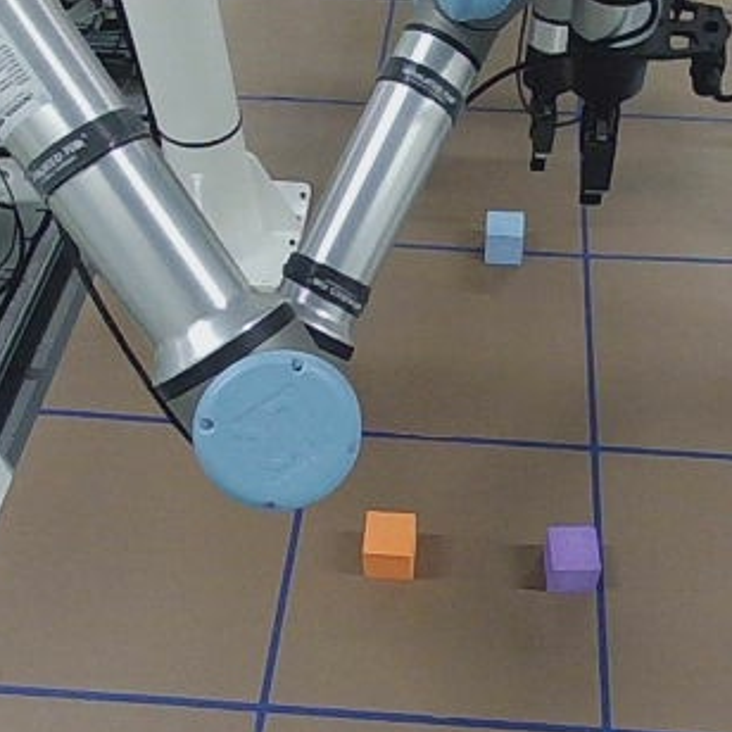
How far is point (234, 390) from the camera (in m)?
0.59
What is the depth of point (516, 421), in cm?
125.9
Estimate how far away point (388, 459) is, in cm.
121.8
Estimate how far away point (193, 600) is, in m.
1.09
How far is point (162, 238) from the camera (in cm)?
59.2
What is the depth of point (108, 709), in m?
1.02
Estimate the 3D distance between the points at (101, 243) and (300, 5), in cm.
156.7
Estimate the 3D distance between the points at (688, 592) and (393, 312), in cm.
62.0
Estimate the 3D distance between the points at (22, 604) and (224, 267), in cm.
67.4
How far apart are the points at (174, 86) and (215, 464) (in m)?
0.81
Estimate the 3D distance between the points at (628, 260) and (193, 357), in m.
1.02
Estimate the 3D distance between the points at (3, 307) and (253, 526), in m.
1.58
